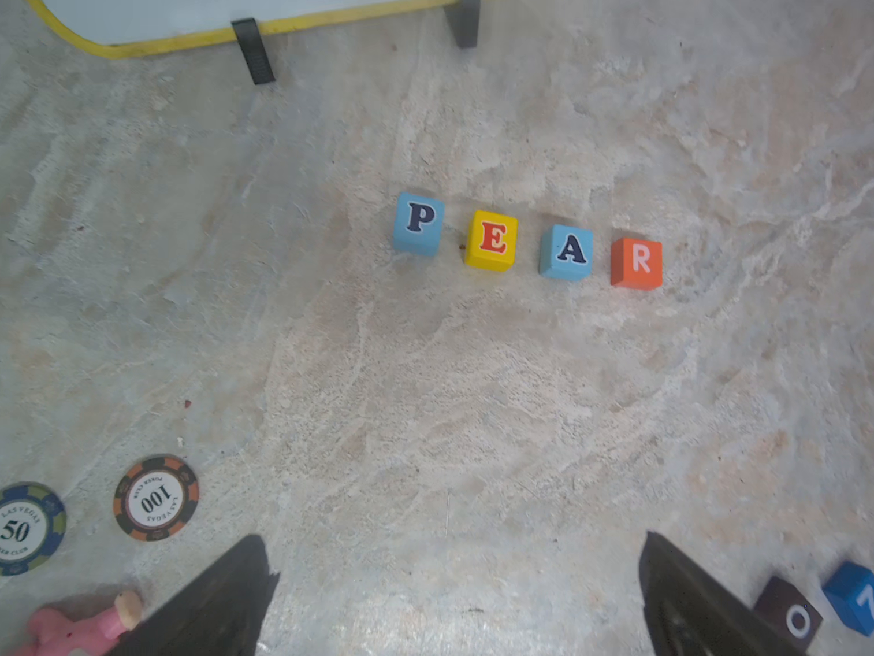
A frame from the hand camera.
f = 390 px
The move that takes the tool tip to the block seen at column 855, row 594, in its own frame, is 26.7 cm right, 17.6 cm down and 9.2 cm forward.
The straight-line distance between the gripper tips and the cube seen at column 416, row 233 is 17.3 cm.
